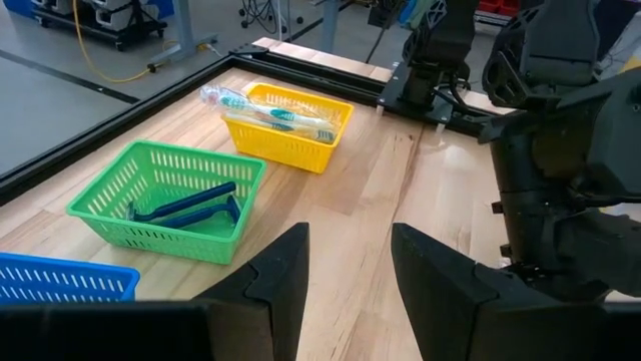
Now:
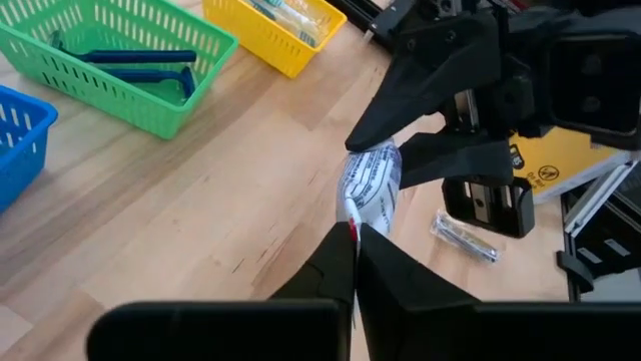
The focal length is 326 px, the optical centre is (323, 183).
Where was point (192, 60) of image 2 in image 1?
[233, 189]
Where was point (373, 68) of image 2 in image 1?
[393, 137]
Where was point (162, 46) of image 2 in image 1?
[208, 185]
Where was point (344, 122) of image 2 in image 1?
[378, 198]
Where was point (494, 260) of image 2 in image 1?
hidden
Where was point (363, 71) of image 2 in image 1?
[384, 142]
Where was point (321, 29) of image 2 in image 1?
[334, 123]
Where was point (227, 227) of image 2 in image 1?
hidden
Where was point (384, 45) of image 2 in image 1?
[397, 113]
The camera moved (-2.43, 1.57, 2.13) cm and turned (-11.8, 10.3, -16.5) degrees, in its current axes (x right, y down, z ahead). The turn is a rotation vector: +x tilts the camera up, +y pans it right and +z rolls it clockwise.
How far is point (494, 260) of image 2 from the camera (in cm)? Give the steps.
Same point in image 1: hidden, so can't triangulate
Depth ≈ 36.6 cm
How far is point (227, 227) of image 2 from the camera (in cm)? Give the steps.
Same point in image 1: hidden, so can't triangulate
Depth ≈ 26.4 cm
